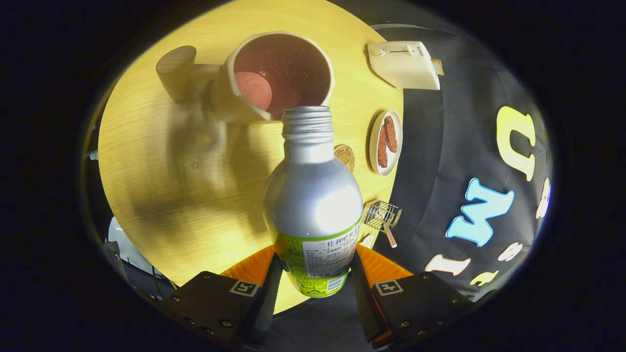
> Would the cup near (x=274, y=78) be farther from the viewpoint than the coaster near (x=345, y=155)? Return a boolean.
false
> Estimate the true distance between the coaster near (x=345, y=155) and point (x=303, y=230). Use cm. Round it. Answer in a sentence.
The Euclidean distance from the coaster near (x=345, y=155) to point (x=303, y=230) measures 26 centimetres.
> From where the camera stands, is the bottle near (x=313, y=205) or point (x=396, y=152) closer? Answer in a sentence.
Of the bottle near (x=313, y=205) and point (x=396, y=152), the lower depth value goes to the bottle near (x=313, y=205).
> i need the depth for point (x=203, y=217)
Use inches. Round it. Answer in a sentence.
Along the camera's viewing axis, point (x=203, y=217) is 6 inches out.
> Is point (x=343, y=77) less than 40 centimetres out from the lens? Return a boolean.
true
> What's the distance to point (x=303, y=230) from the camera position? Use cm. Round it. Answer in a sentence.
Looking through the camera, point (x=303, y=230) is about 7 centimetres away.
